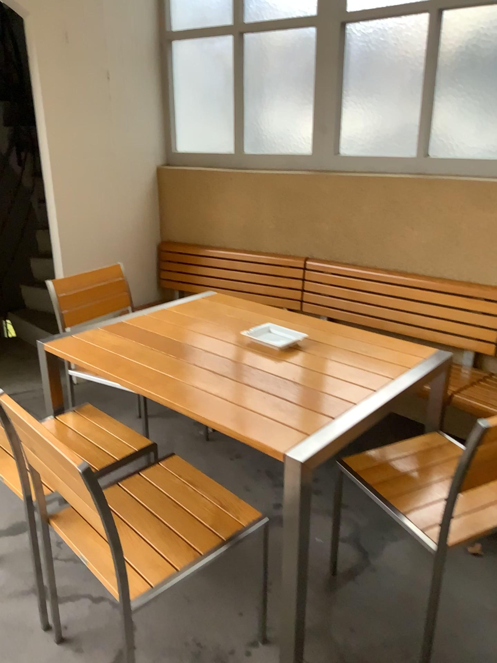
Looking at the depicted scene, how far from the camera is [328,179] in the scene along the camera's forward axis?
9.68 feet

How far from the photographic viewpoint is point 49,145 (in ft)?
9.51

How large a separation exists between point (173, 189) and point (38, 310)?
1.49 metres

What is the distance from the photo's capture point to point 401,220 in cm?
276

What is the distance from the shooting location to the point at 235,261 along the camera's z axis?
11.0 feet

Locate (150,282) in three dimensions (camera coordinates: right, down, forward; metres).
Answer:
(-0.65, -0.28, 3.70)

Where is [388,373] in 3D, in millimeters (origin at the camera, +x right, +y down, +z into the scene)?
(453, 157, 1771)

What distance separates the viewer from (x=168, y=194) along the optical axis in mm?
3520

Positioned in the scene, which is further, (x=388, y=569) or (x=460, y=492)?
(x=388, y=569)

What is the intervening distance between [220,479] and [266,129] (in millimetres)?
1999

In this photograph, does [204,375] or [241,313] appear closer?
[204,375]

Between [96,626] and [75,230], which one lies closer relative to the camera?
[96,626]

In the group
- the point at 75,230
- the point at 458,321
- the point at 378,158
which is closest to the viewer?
the point at 458,321

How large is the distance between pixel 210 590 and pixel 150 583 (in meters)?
0.61

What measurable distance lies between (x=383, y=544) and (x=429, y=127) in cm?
194

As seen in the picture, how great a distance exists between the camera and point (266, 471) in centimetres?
246

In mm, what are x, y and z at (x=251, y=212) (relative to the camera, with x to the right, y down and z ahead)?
(22, -665, 3270)

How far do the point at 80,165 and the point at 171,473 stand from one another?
6.67ft

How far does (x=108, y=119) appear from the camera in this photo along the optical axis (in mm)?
3160

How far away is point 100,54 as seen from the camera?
3.03 metres

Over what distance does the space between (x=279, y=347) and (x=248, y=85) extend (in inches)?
76.0

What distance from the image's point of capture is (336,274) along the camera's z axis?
2.99m

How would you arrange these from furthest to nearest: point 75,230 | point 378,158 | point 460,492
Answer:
point 75,230 → point 378,158 → point 460,492
